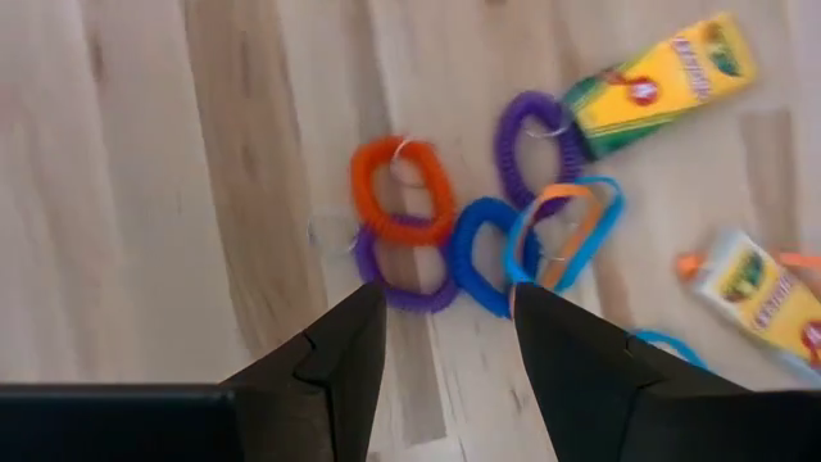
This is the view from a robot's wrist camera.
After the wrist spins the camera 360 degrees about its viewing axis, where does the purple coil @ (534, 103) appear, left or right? right
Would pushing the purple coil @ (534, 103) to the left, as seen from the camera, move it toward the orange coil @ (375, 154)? yes
